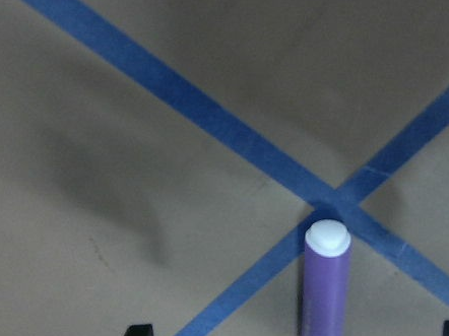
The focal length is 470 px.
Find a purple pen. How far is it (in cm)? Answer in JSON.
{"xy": [327, 258], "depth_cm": 15.5}
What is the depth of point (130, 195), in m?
0.159
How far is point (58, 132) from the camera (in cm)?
14.8
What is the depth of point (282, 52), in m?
0.136
